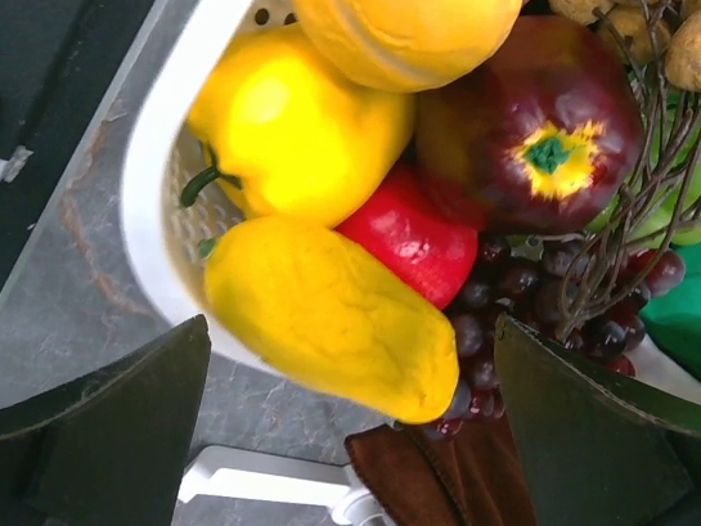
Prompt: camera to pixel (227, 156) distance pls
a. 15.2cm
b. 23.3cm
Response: a.

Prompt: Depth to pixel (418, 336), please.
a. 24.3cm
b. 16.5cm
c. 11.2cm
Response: b.

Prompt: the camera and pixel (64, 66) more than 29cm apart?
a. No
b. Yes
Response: a.

